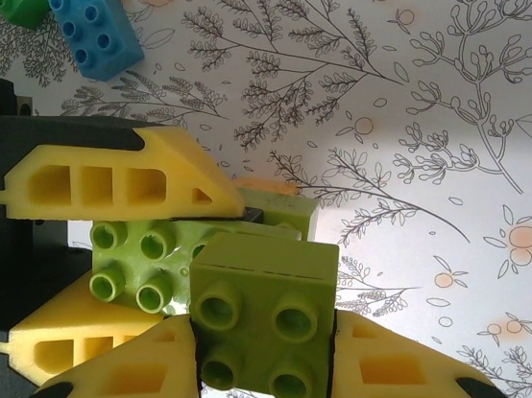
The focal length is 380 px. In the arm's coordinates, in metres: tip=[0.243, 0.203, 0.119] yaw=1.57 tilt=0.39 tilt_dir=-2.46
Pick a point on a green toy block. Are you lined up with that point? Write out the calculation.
Green toy block: at (140, 252)
Spot straight below the gripper: (263, 337)
Error right in the picture ≈ -0.037 m
Error up in the picture ≈ 0.018 m
Picture right, in the arm's axes = (cos(yaw), sin(yaw)) = (cos(1.57), sin(1.57)) = (0.001, 1.000)
Picture up, in the arm's axes = (-sin(yaw), cos(yaw)) = (-1.000, 0.001)
Move = error right · picture right + error up · picture up = -0.037 · (0.001, 1.000) + 0.018 · (-1.000, 0.001) = (-0.018, -0.037) m
Target = tip + move = (0.243, 0.203) + (-0.018, -0.037) = (0.225, 0.166) m
Length of the move = √((-0.018)² + (-0.037)²) = 0.041 m
Lined up (within 0.02 m)? 0.041 ≥ 0.02, so no
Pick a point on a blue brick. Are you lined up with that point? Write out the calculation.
Blue brick: at (87, 17)
Spot straight below the gripper: (263, 337)
Error right in the picture ≈ -0.116 m
Error up in the picture ≈ 0.115 m
Picture right, in the arm's axes = (cos(yaw), sin(yaw)) = (cos(1.57), sin(1.57)) = (0.001, 1.000)
Picture up, in the arm's axes = (-sin(yaw), cos(yaw)) = (-1.000, 0.001)
Move = error right · picture right + error up · picture up = -0.116 · (0.001, 1.000) + 0.115 · (-1.000, 0.001) = (-0.115, -0.116) m
Target = tip + move = (0.243, 0.203) + (-0.115, -0.116) = (0.128, 0.087) m
Length of the move = √((-0.115)² + (-0.116)²) = 0.163 m
Lined up (within 0.02 m)? 0.163 ≥ 0.02, so no
